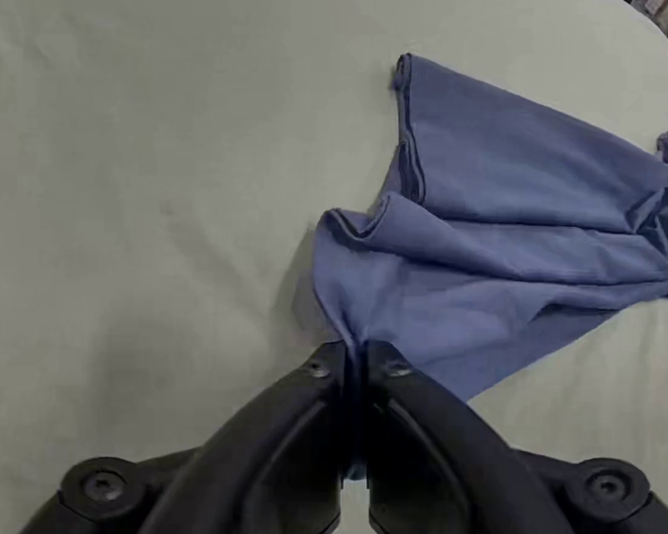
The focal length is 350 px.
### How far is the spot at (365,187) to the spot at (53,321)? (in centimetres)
19.4 cm.

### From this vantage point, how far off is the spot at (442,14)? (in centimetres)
28.6 cm.

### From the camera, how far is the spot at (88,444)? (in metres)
0.137 m.

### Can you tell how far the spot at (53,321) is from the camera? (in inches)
6.0 in.

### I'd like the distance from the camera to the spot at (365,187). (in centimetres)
19.6 cm.

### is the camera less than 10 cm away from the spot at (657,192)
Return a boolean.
False

